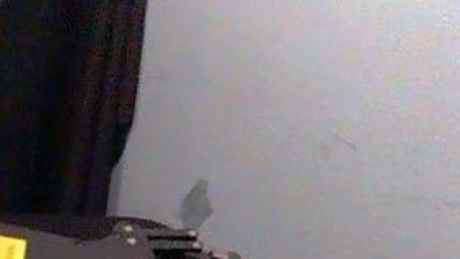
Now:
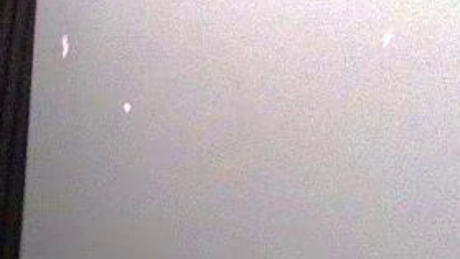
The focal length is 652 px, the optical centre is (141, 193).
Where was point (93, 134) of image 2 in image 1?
out of view
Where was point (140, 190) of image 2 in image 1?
[288, 25]
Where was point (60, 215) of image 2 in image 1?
[185, 60]
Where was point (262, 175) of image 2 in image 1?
out of view
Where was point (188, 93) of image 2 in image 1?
out of view
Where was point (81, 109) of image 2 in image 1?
out of view
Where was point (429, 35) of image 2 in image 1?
out of view
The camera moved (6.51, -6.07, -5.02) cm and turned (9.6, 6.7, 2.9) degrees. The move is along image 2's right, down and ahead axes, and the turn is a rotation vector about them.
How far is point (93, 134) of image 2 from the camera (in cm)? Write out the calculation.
Match in image 1: out of view, so can't triangulate
Estimated depth: about 84.3 cm
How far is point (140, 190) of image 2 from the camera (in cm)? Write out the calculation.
Match in image 1: (288, 25)
Lens distortion: small
With the camera's turn undone = (288, 25) rotated by (-9.6, -6.7, -2.9) degrees = (201, 135)
Shift in x = 201 - 140 = 61 px
Pixels from centre = 201 - 141 = 60 px
Depth = (focal length * move right - pixels from centre * move ahead) / shift = (652 * 6.51 - 60 * (-5.02)) / 61 = (4244.52 - (-301.2)) / 61 = 4545.72 / 61 = 74.5 cm
